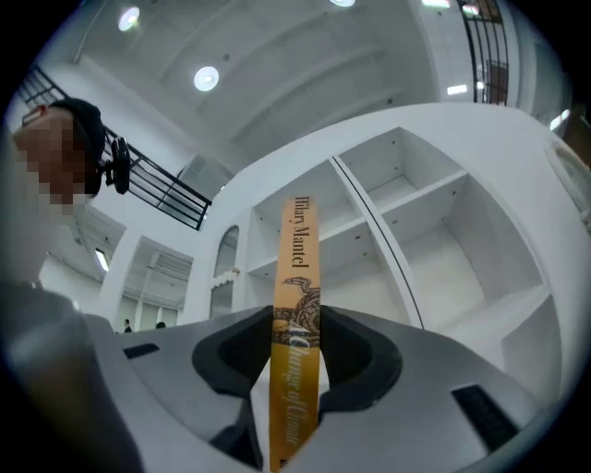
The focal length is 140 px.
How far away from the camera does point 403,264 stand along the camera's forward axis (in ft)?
0.710

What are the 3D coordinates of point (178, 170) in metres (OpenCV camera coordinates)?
(-2.560, -1.457, 2.335)

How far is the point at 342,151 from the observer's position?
456 mm

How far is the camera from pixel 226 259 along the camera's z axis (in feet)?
1.869

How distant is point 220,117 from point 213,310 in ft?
10.725

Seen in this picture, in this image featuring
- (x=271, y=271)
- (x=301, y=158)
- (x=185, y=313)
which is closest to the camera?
(x=271, y=271)

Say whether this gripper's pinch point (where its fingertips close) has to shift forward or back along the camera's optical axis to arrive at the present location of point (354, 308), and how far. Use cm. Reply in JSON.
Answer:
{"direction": "forward", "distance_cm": 33.1}

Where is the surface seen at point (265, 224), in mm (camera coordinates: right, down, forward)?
(-150, -60, 668)

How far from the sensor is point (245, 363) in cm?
6.4

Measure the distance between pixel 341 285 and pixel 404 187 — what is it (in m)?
0.499

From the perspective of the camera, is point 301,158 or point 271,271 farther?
point 301,158

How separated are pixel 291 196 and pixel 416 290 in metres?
0.549

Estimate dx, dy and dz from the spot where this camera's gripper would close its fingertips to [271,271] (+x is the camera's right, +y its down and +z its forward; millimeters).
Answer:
(-77, 61, 350)

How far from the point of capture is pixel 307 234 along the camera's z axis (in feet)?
0.400

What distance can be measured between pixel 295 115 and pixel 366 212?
3.003 meters

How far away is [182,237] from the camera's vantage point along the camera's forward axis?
1.728 meters

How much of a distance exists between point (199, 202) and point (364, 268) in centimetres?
302.7

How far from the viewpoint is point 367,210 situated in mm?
306

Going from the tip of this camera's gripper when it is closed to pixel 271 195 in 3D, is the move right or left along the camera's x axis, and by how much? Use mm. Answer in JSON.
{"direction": "left", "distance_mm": 104}

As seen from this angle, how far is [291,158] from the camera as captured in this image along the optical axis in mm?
1218

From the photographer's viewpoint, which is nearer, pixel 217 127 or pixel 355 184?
pixel 355 184

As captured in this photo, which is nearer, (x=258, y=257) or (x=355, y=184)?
(x=355, y=184)

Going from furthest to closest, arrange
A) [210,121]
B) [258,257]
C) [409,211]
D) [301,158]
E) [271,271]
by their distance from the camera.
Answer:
[210,121], [301,158], [258,257], [271,271], [409,211]

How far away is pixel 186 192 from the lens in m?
2.247

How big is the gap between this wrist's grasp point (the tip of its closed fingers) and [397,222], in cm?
34.7

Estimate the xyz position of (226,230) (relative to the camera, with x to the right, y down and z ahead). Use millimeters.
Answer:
(-356, -34, 671)

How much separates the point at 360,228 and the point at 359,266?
0.755 ft
